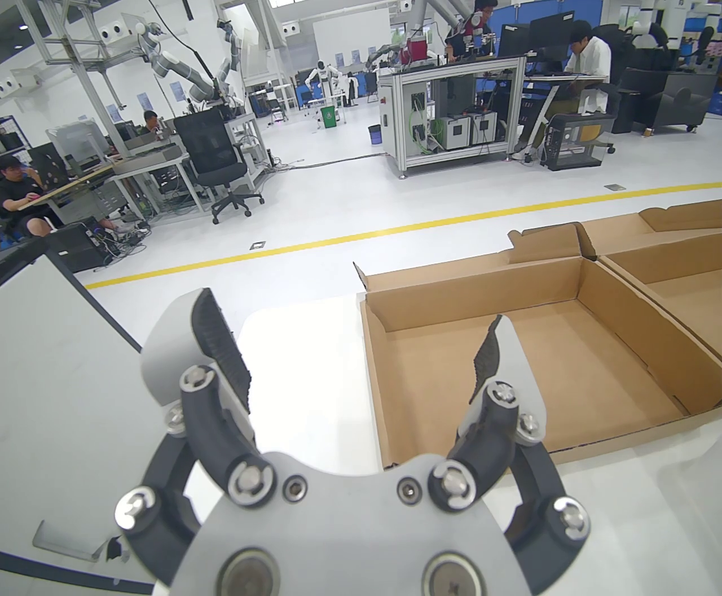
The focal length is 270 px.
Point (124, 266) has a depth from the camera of 255 cm.
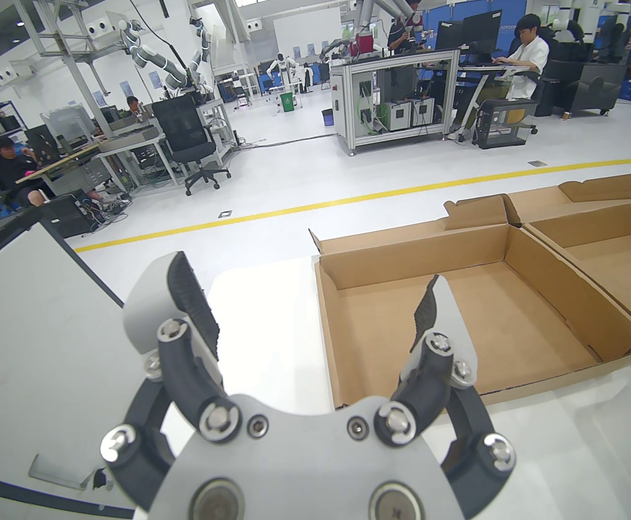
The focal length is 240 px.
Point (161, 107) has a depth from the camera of 265 cm.
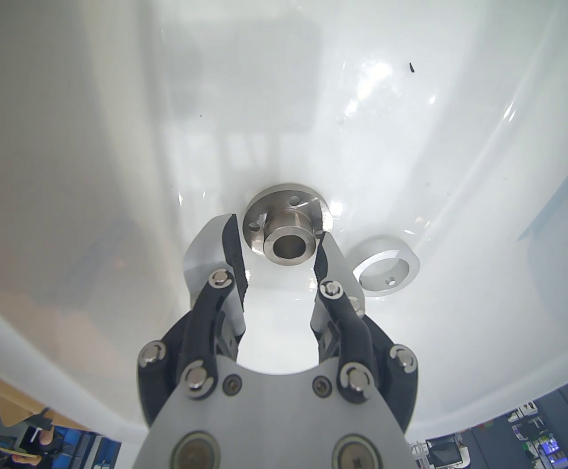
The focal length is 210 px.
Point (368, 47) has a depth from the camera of 9 cm.
